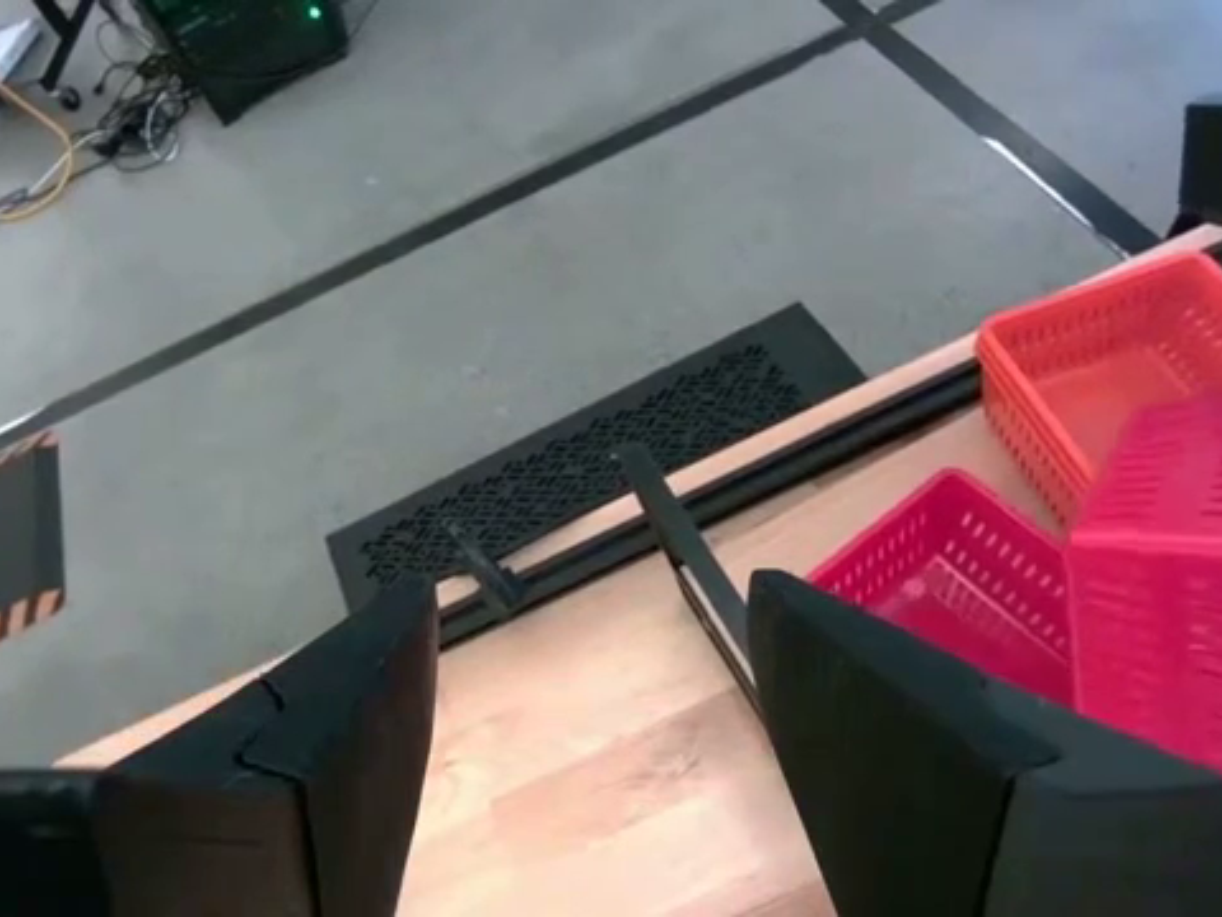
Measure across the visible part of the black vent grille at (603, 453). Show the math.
Physical span ≈ 59.3 cm
Edge pixels: (343, 584), (834, 338)
Span in pixels = sqrt((834 - 343)^2 + (584 - 338)^2) = 549 px
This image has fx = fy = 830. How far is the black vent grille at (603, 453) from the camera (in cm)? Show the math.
Distance from the camera = focal length * physical span / span in pixels = 830 * 59.3 / 549 = 89.7 cm
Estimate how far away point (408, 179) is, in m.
2.14
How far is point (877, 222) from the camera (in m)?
1.68
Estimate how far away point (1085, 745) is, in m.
0.06
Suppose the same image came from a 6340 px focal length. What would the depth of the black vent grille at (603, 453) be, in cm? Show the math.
Distance from the camera = focal length * physical span / span in pixels = 6340 * 59.3 / 549 = 684.8 cm
